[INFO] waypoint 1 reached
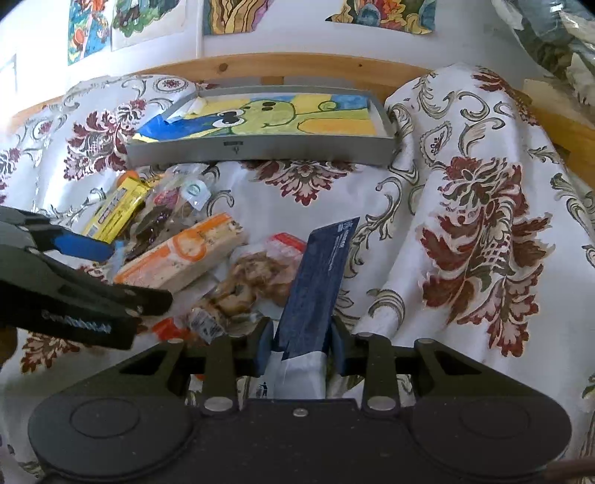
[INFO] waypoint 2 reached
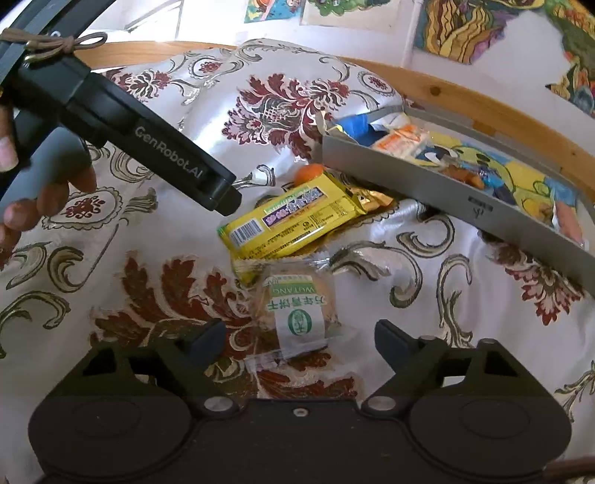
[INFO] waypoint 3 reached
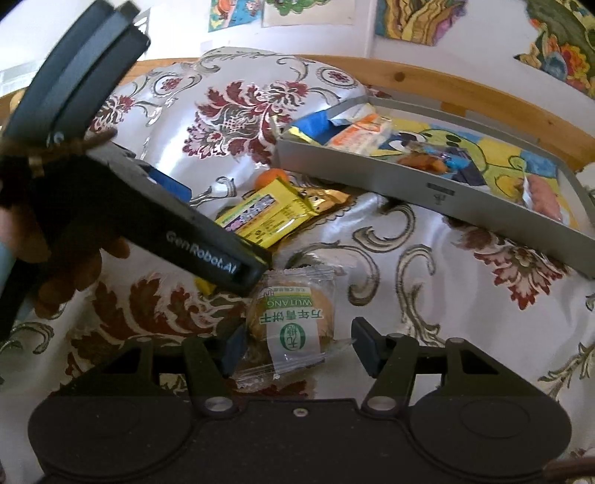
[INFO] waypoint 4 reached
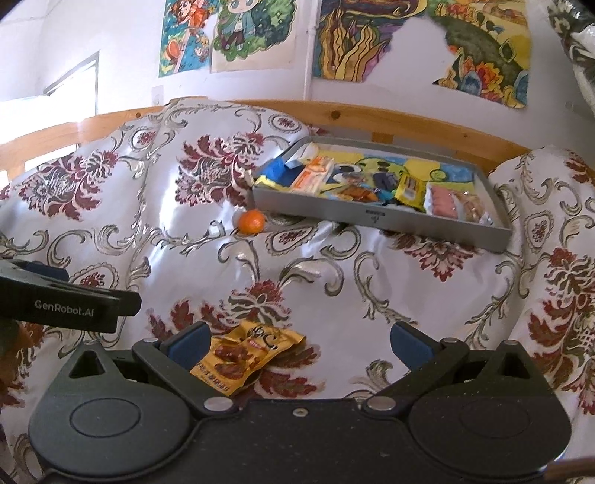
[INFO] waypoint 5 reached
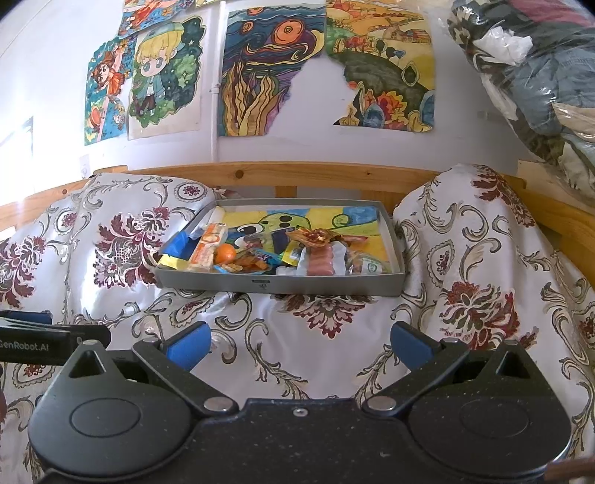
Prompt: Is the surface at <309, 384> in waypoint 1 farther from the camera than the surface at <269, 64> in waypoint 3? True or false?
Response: false

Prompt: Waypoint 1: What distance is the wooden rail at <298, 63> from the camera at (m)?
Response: 0.462

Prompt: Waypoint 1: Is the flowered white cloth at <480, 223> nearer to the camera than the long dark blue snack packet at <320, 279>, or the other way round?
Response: long dark blue snack packet

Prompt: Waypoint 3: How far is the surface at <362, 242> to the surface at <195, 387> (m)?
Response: 0.168

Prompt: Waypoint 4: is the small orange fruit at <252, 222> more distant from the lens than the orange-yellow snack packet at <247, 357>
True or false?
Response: true

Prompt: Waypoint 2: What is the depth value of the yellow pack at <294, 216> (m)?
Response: 0.210

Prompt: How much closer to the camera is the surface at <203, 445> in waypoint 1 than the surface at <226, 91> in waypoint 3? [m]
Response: 0.299

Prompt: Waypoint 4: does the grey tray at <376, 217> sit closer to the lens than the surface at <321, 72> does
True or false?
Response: true

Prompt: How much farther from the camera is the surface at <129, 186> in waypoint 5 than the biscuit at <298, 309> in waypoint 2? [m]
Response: 0.338

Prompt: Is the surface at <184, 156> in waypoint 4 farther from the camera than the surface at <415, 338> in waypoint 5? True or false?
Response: true

